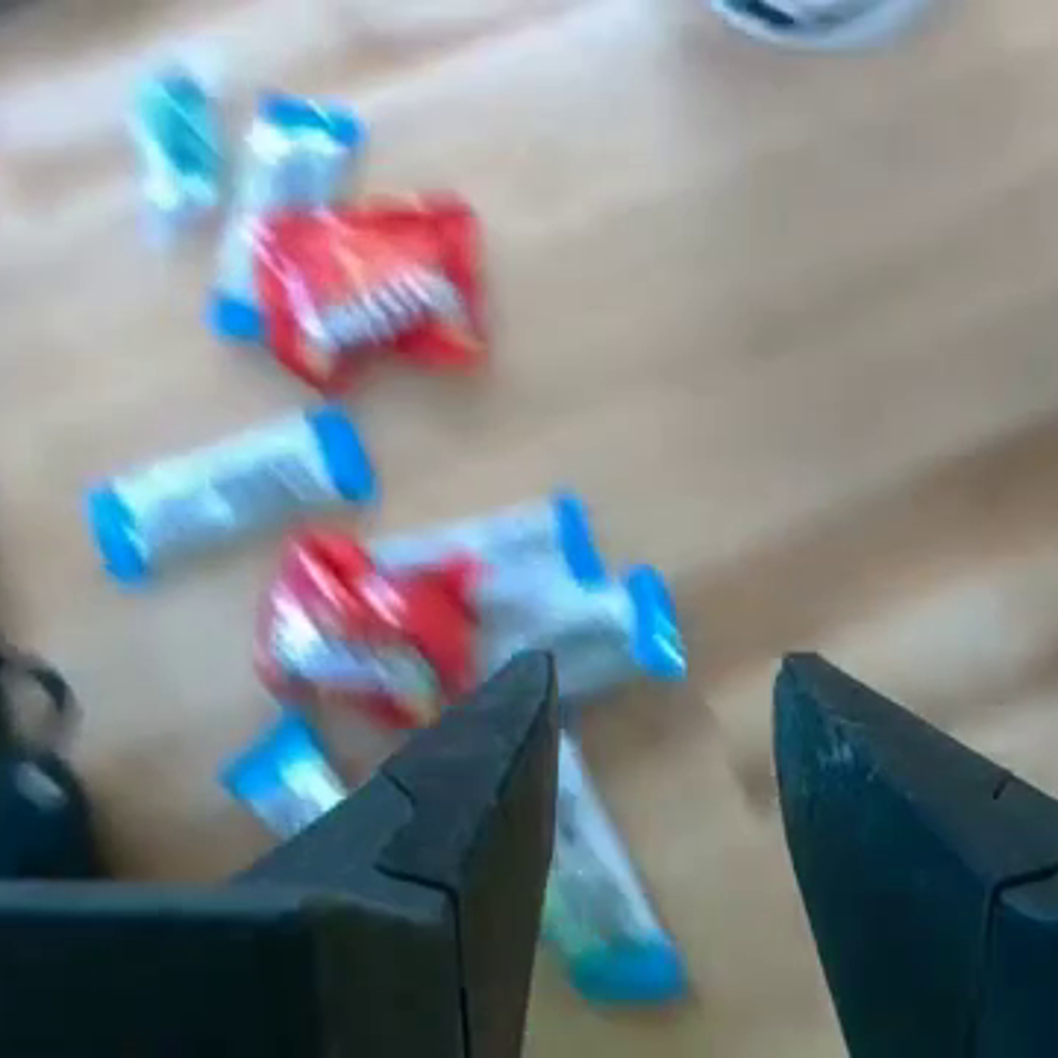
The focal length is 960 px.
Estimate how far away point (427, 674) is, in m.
0.297
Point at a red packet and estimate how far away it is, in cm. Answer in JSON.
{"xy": [368, 277], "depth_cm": 34.1}
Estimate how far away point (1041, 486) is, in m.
0.333
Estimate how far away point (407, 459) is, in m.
0.341
